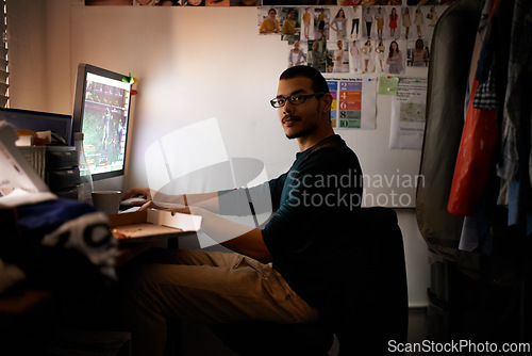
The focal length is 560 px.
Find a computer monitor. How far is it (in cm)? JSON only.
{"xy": [102, 119], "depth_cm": 174.6}
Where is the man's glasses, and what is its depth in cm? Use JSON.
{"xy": [292, 99], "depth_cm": 164.6}
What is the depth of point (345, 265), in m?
1.426
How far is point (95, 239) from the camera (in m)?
0.996
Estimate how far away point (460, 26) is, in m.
1.719
